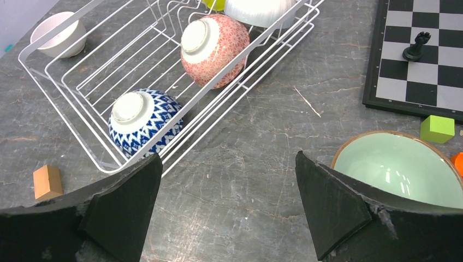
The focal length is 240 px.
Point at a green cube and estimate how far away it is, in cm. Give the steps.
Pixel: (438, 125)
Opposite edges: (435, 142), (440, 116)
Apparent span = sqrt((440 - 435)**2 + (142 - 116)**2) = 26 px
Real span ~ 3.3 cm
Distance from the camera = focal length * real span / apparent span = 240 * 3.3 / 26 = 30.5 cm
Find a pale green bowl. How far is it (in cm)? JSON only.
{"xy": [385, 158], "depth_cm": 26.5}
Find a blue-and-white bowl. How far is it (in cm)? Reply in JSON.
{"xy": [145, 108], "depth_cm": 32.2}
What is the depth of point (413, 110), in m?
0.305
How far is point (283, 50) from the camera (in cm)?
41.9
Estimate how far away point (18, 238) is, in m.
0.052
